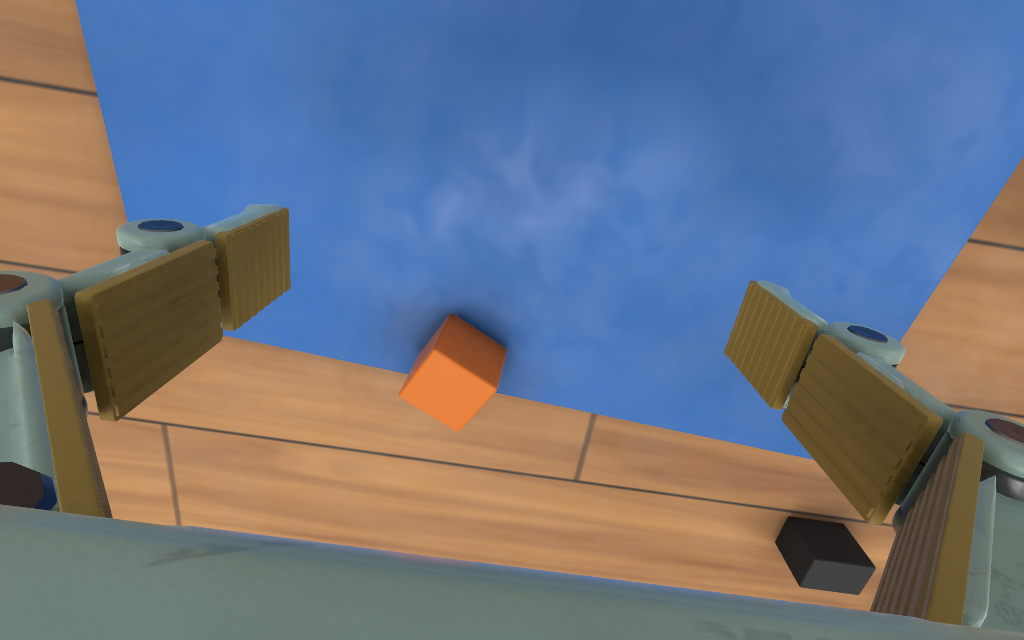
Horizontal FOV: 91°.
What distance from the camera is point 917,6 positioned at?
21.0 centimetres

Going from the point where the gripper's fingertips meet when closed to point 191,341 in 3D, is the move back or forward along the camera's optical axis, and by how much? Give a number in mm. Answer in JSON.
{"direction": "back", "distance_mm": 59}

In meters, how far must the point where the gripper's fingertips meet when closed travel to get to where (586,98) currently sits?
0.11

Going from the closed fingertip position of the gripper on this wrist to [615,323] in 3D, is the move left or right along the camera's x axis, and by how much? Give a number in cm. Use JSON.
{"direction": "right", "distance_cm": 5.9}

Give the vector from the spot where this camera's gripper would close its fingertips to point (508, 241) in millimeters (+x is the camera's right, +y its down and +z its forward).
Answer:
(-4, -29, 85)

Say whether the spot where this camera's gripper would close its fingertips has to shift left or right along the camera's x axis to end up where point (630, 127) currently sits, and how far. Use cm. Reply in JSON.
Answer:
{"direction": "right", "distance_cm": 5.5}

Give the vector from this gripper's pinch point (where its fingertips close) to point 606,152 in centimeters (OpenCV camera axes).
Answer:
(4.5, -6.9, 5.5)

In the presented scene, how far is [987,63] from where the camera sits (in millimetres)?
217

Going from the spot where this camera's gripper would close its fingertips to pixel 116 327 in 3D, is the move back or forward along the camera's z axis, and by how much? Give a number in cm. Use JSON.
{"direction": "back", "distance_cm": 8.8}

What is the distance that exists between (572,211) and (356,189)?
0.12 meters

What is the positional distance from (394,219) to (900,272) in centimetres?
27.2

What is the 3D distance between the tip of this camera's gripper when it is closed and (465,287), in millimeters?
107

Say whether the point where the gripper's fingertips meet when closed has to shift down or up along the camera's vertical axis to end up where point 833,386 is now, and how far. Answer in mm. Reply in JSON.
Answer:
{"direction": "down", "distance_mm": 33}

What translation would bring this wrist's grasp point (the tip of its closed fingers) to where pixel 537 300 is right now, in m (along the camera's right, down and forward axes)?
(0.013, 0.003, 0.101)

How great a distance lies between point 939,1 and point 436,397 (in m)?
0.29

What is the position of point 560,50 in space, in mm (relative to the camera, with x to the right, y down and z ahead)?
(22, -125, 235)

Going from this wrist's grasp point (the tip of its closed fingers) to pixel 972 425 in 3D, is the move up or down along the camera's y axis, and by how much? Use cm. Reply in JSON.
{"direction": "down", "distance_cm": 3.8}

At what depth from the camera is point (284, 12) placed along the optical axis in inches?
9.50

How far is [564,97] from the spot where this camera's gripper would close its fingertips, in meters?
0.10

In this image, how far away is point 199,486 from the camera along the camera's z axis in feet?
1.41
